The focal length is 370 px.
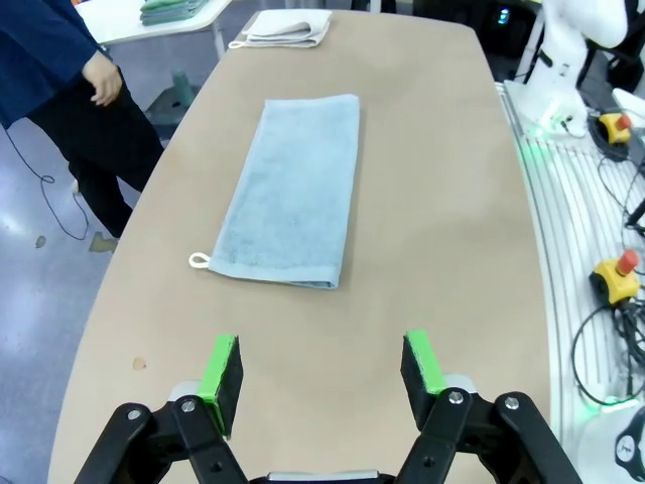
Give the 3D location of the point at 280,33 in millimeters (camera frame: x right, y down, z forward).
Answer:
(-93, -493, 737)

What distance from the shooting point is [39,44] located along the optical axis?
529 millimetres

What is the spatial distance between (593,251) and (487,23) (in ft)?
7.18

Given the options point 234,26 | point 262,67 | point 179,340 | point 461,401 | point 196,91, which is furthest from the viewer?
point 234,26

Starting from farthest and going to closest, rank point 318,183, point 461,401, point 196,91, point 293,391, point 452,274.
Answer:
1. point 196,91
2. point 318,183
3. point 452,274
4. point 293,391
5. point 461,401

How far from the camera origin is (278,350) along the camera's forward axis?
39.9 centimetres

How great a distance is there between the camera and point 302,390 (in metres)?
0.37

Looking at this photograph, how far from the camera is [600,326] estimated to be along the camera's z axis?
52.7cm

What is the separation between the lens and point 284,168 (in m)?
0.54

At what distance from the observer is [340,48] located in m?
0.72

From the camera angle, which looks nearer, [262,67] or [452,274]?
[452,274]

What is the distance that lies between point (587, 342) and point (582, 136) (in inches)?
21.62

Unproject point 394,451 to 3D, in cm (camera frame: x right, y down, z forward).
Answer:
(7.7, 21.2, 33.7)

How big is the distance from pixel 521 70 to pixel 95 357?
2.38 meters

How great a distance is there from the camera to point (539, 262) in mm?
444

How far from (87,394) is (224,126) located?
1.554 feet

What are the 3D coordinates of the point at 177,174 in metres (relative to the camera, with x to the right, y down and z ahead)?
(-0.227, -0.117, 0.542)

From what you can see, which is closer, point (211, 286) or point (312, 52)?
point (211, 286)

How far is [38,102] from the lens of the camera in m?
0.65

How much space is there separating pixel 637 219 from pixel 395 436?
0.67m

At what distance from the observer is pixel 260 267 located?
0.45 metres

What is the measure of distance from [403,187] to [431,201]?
4.6cm

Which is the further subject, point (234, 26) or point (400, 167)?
point (234, 26)
